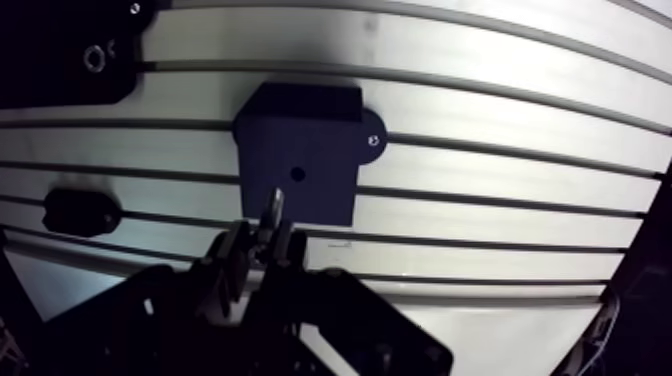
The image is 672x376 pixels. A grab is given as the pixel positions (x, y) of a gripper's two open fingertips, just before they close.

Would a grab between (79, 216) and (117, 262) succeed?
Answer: No

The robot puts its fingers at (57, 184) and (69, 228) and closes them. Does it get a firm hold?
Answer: Yes

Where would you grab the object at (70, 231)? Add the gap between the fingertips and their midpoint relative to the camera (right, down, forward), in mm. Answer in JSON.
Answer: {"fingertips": [[66, 177], [95, 241]], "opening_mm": 83, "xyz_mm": [-266, 13, 342]}

